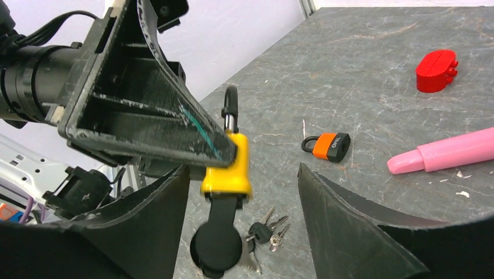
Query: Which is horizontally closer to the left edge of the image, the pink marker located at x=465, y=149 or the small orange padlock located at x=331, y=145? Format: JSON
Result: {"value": "the small orange padlock"}
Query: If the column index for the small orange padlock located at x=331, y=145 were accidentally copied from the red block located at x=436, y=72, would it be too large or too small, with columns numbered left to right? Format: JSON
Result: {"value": "too large"}
